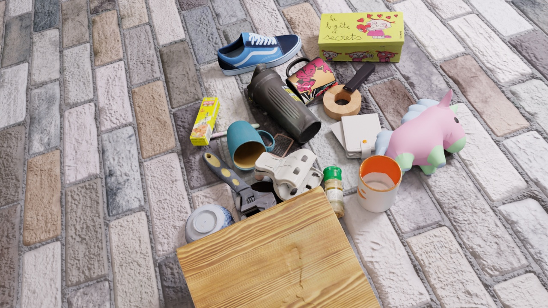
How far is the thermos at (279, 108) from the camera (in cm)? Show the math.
Edge pixels: (253, 73), (314, 135)
Physical span across the line of sight ≈ 21.5 cm
Span in the image = √((314 - 253)² + (135 - 73)²) = 87 px
Focal length ≈ 390 px
Distance = focal length × physical span / span in the image = 390 × 21.5 / 87 = 96.4 cm
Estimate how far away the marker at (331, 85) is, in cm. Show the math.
Edge pixels: (287, 86), (338, 83)
Physical span across the line of sight ≈ 13.3 cm
Span in the image = √((338 - 287)² + (86 - 83)²) = 51 px
Distance = focal length × physical span / span in the image = 390 × 13.3 / 51 = 101.7 cm
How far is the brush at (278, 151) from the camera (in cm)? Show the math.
Edge pixels: (285, 135), (262, 180)
Physical span across the line of sight ≈ 12.0 cm
Span in the image = √((285 - 262)² + (180 - 135)²) = 51 px
Distance = focal length × physical span / span in the image = 390 × 12.0 / 51 = 91.8 cm
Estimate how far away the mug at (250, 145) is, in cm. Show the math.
Edge pixels: (244, 120), (244, 170)
Physical span across the line of sight ≈ 11.8 cm
Span in the image = 170 - 120 = 50 px
Distance = focal length × physical span / span in the image = 390 × 11.8 / 50 = 92.0 cm
